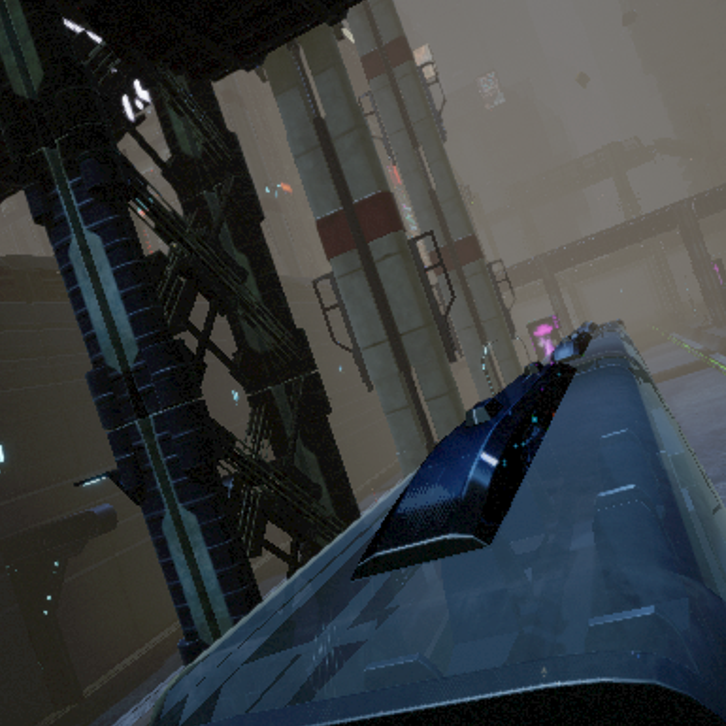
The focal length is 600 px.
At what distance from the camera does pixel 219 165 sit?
891 cm

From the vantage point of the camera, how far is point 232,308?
7.72 m

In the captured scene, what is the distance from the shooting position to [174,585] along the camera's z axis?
6.64 metres

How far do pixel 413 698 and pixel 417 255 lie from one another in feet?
47.4

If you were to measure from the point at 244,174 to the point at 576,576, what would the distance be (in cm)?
692

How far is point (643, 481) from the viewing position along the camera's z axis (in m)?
5.71

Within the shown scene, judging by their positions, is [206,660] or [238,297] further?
[238,297]

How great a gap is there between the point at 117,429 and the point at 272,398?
2634 mm

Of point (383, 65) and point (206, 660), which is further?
point (383, 65)

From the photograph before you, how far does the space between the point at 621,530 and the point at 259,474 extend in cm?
423

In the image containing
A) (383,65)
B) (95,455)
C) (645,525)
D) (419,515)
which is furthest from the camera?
(383,65)

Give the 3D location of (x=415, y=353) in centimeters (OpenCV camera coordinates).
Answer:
(144, -25, 1558)

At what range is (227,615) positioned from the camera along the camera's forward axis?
21.0 feet

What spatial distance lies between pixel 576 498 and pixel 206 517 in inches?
198

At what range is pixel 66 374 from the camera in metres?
21.9

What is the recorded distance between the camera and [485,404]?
12.9 feet

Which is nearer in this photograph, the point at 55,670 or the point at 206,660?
the point at 206,660

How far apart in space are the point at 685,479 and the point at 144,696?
16.5 metres

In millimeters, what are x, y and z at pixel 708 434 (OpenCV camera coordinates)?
(14652, 3040, 23922)

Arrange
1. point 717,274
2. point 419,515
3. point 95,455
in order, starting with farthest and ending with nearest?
point 717,274
point 95,455
point 419,515

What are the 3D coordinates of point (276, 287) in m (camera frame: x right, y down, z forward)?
(-1.19, -1.09, 8.87)

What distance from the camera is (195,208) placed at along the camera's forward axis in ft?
30.0

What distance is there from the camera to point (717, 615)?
23.8ft
